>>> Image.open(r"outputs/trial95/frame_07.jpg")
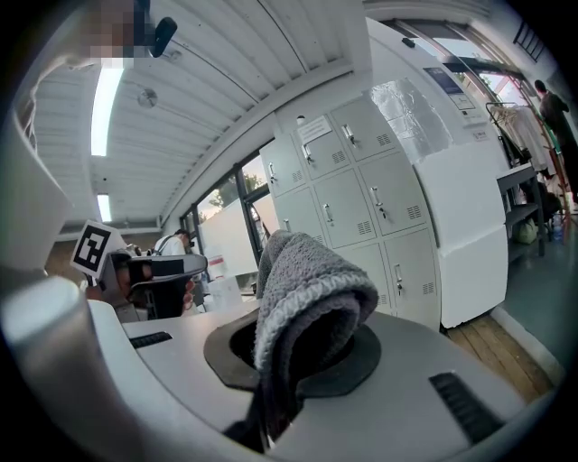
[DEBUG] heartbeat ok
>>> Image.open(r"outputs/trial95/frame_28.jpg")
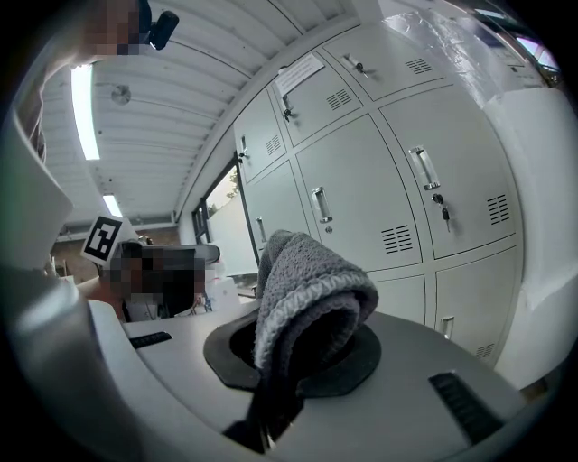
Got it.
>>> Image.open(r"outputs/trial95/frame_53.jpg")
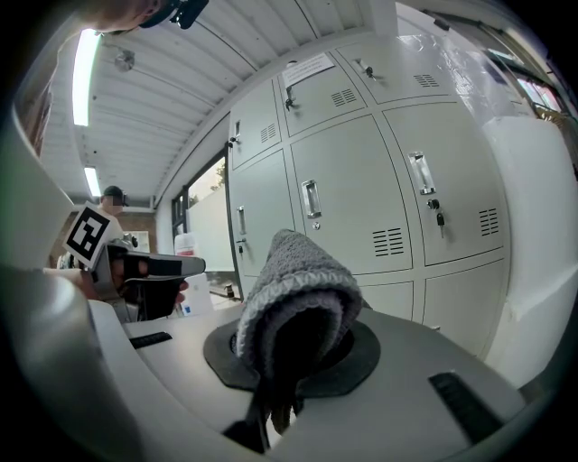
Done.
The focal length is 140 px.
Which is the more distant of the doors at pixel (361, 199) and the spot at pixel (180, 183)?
the spot at pixel (180, 183)
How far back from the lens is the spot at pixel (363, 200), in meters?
0.31 m
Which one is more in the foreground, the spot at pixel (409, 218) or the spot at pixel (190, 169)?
the spot at pixel (409, 218)
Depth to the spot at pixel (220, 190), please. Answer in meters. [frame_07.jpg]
2.48 m
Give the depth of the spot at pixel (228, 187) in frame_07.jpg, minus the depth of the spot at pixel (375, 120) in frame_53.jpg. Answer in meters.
2.09 m
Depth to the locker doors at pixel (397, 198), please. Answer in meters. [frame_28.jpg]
0.28 m
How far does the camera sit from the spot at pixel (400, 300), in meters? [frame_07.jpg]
0.61 m
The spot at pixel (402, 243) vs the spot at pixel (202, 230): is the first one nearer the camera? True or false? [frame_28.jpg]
true
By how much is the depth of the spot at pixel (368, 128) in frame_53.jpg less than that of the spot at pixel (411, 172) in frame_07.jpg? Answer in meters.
0.28 m
